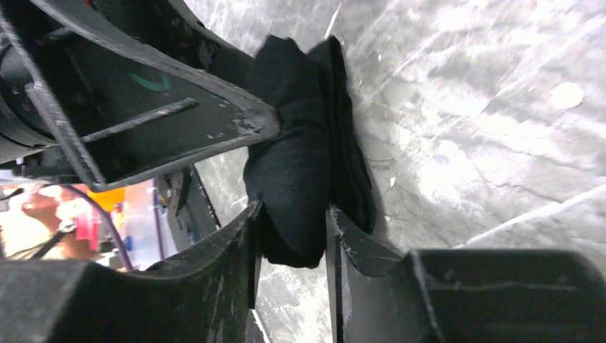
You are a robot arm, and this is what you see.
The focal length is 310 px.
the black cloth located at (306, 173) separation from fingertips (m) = 0.022
